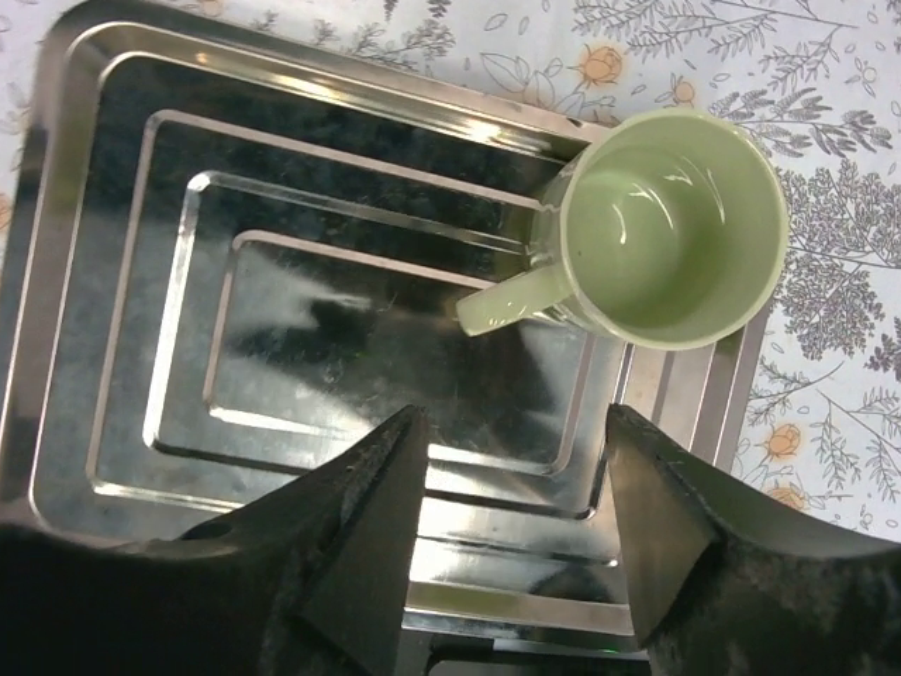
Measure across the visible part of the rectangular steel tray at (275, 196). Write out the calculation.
True span: about 35.3 cm
Edge pixels: (8, 248), (738, 429)
Span in the image = sqrt((738 - 8)^2 + (429 - 248)^2) = 752 px
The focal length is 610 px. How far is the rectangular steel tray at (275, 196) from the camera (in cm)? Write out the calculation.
Distance = focal length * true span / span in the image = 610 * 35.3 / 752 = 28.6 cm
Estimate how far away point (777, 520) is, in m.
0.077
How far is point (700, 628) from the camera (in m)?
0.071
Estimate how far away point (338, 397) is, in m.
0.293
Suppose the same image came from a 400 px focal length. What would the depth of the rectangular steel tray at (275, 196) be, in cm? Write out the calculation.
Distance = focal length * true span / span in the image = 400 * 35.3 / 752 = 18.8 cm
